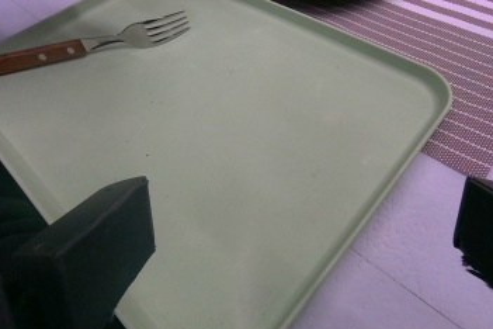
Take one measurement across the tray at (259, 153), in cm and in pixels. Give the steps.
Actual span ≈ 27.9 cm
Edges: (9, 168), (403, 168)
Span in pixels = 403 - 9 = 394 px
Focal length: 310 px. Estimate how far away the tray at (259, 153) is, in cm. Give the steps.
Distance from the camera = focal length * actual span / span in pixels = 310 * 27.9 / 394 = 22.0 cm
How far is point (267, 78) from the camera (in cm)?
26.0
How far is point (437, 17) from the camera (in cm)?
29.2
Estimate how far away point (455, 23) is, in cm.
28.6
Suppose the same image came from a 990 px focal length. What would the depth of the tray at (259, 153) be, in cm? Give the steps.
Distance from the camera = focal length * actual span / span in pixels = 990 * 27.9 / 394 = 70.1 cm
